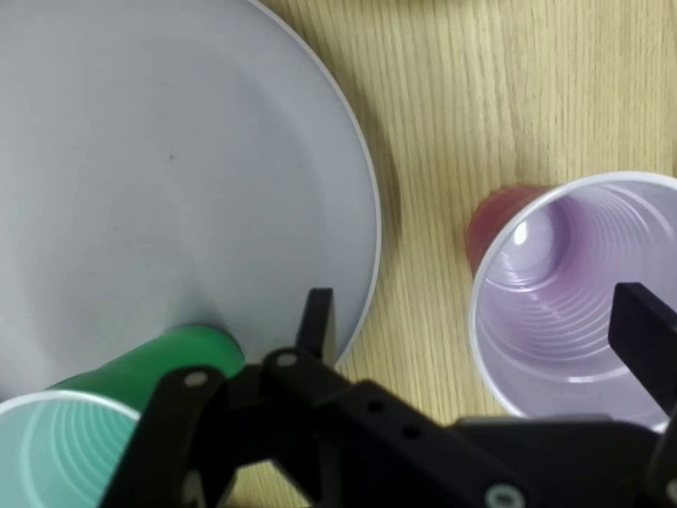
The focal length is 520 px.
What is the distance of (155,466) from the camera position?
8.8cm

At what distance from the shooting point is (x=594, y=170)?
259mm

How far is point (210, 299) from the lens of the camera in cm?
29.2

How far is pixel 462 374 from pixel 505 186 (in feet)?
0.36

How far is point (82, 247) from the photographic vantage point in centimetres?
29.3

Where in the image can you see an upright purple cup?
[554, 310]

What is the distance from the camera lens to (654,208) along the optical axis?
17.2 centimetres

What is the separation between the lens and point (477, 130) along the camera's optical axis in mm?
261

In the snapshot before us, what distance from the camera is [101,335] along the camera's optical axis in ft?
0.99

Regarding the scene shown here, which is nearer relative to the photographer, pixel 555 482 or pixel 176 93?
pixel 555 482

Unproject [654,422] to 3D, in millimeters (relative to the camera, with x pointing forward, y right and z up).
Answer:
(162, 103, -55)

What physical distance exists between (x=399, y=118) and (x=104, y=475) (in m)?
0.21

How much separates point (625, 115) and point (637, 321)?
6.20 inches

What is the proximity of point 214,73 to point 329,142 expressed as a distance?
0.07m

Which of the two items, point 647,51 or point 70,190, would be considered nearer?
point 647,51

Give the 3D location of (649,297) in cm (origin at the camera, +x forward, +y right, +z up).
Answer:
(13.7, 8.5, -1.2)

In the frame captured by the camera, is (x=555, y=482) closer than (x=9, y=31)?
Yes

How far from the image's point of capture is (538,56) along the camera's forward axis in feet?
0.82
